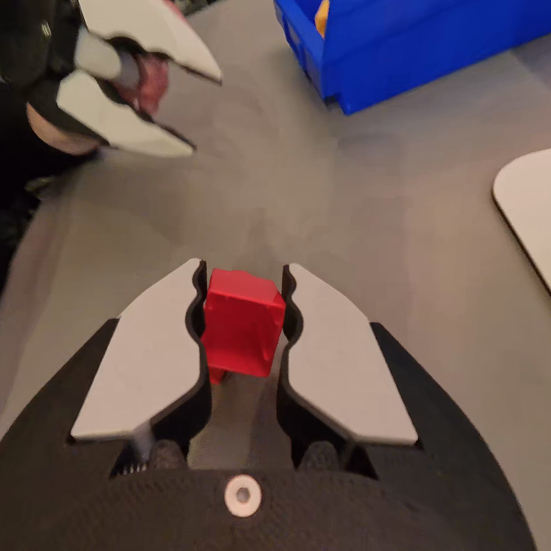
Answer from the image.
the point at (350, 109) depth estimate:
27 centimetres
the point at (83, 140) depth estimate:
28 centimetres
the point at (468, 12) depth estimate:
23 centimetres
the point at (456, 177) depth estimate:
21 centimetres
